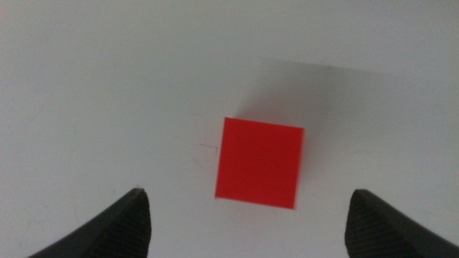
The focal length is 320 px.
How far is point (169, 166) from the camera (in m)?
0.25
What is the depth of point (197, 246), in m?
0.25
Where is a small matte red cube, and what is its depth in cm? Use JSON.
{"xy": [260, 153], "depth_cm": 20.4}
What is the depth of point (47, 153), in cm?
25.9
